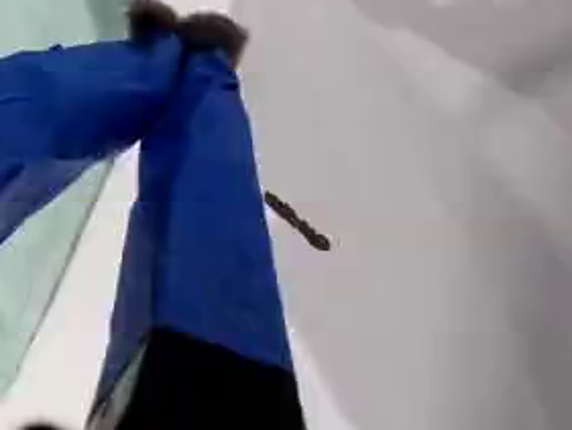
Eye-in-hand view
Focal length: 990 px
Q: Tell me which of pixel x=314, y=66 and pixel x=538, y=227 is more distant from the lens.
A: pixel x=314, y=66
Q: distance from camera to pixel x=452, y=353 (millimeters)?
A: 180
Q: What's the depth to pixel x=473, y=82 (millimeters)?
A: 166
